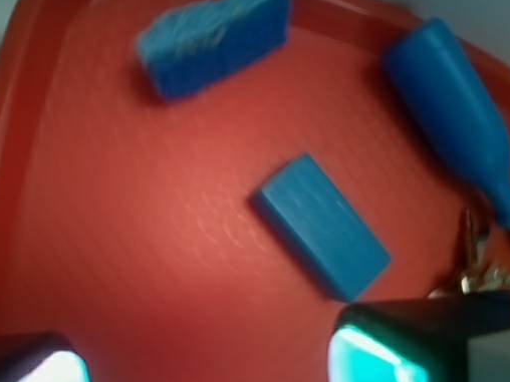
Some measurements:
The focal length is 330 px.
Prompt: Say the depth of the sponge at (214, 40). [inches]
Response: Approx. 5.1 inches.

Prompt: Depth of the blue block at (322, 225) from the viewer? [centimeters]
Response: Approx. 13.9 centimeters.

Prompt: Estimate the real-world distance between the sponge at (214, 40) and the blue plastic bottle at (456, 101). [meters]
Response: Approx. 0.116 meters.

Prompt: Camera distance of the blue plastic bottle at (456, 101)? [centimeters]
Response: Approx. 14.6 centimeters.

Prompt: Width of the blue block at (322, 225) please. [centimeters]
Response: Approx. 3.2 centimeters.

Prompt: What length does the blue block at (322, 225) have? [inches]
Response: Approx. 2.4 inches.

